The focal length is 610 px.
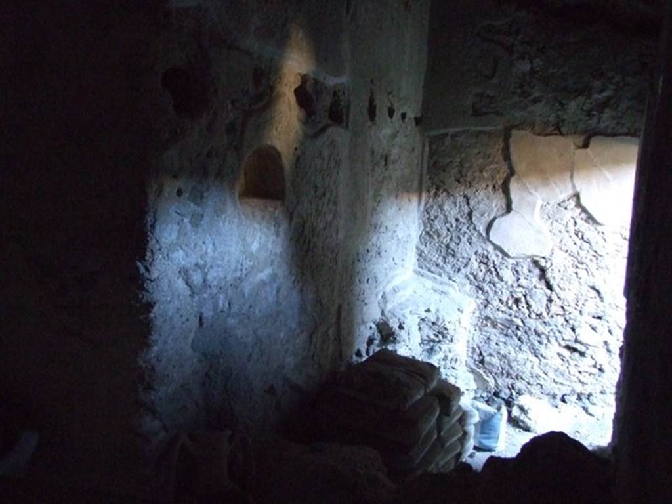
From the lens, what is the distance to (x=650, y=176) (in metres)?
1.02

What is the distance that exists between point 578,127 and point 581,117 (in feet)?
0.15

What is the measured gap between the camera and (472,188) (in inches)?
120

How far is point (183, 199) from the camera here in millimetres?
1406

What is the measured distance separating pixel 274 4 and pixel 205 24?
0.31 meters

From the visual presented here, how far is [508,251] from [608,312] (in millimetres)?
537

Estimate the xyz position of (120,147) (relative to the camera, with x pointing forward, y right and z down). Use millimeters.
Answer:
(1304, -459, -223)

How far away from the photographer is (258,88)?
163 cm

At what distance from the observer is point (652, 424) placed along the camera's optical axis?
77cm

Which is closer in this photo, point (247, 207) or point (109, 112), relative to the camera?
point (109, 112)

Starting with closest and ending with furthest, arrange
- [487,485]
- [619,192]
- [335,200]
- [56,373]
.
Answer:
[487,485], [56,373], [335,200], [619,192]

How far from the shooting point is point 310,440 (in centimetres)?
208

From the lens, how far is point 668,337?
718 millimetres

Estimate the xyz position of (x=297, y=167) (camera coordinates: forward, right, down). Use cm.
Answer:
(190, -12, -26)

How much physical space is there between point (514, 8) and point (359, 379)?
1.88 m

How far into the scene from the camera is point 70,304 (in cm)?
143

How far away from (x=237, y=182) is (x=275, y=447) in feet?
2.26

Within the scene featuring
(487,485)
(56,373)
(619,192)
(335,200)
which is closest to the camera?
(487,485)

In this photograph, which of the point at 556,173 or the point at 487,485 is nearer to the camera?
the point at 487,485

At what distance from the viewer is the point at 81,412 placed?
4.83 feet

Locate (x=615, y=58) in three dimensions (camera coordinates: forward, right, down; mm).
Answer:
(2705, 1235, -855)

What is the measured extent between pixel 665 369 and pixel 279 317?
132cm

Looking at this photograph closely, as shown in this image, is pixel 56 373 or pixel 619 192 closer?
pixel 56 373
